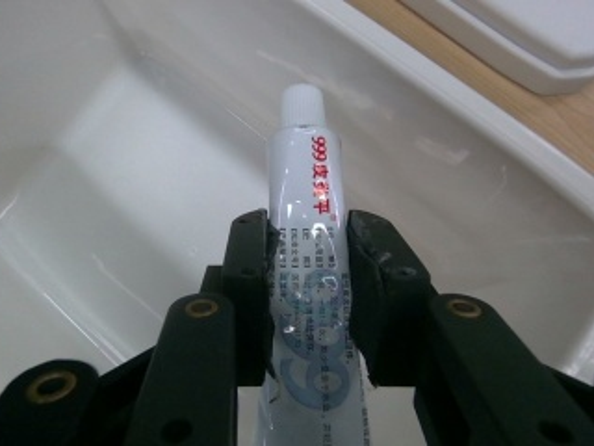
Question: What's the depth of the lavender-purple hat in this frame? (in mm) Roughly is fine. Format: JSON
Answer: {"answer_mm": null}

Question: i need the depth for point <125, 210>
(in mm) Roughly is fine. Format: JSON
Answer: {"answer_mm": 229}

